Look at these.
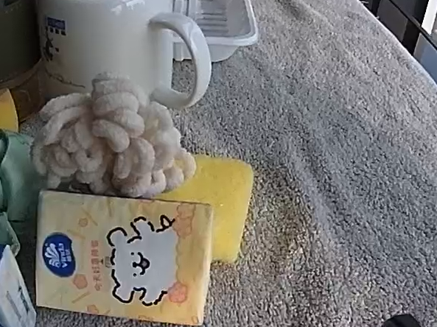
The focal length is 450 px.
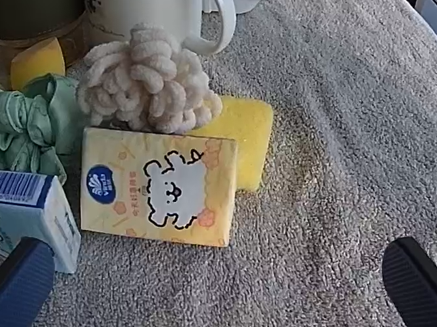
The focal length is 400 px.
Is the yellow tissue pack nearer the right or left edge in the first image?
Left

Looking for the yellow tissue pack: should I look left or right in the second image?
Left

